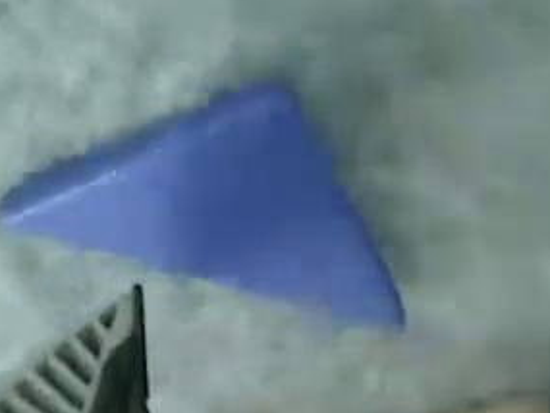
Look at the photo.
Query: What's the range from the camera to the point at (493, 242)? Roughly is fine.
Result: 5 inches.
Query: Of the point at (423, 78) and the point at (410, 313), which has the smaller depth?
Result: The point at (423, 78).
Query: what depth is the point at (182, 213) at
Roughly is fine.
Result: 5 inches.
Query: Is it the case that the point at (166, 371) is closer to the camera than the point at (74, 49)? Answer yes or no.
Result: No.
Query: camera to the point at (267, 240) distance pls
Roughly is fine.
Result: 5 inches.
